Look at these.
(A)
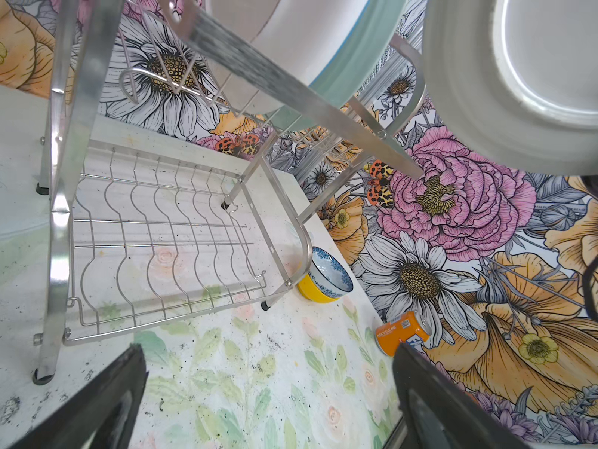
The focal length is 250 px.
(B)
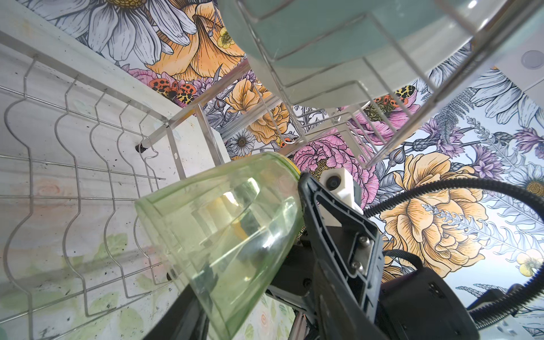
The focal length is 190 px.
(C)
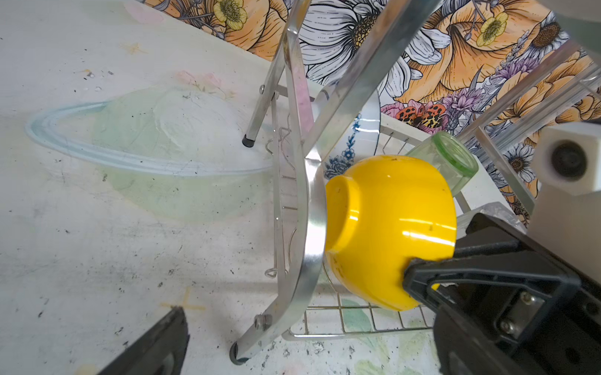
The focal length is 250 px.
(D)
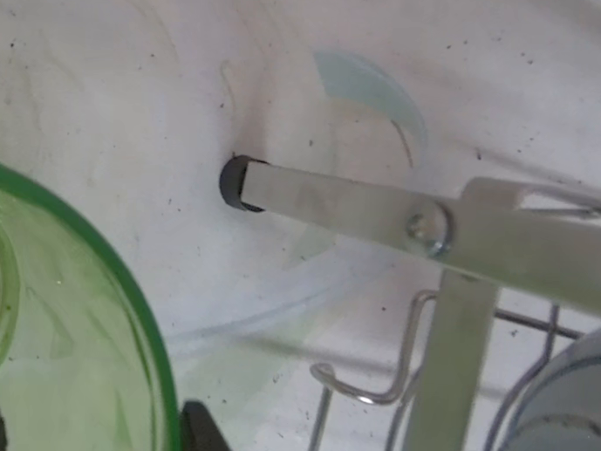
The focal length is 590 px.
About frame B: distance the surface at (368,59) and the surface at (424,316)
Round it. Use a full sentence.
In the real scene, the surface at (368,59) and the surface at (424,316) are separated by 20 centimeters, point to point.
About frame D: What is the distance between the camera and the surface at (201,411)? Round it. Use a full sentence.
The distance from the camera to the surface at (201,411) is 10 centimeters.
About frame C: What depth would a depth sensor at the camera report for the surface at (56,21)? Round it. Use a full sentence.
Looking through the camera, the surface at (56,21) is about 31 centimeters away.
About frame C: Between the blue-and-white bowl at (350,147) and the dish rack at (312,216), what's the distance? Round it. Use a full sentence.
From the blue-and-white bowl at (350,147) to the dish rack at (312,216) it is 13 centimeters.
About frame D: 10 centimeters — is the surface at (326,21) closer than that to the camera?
no
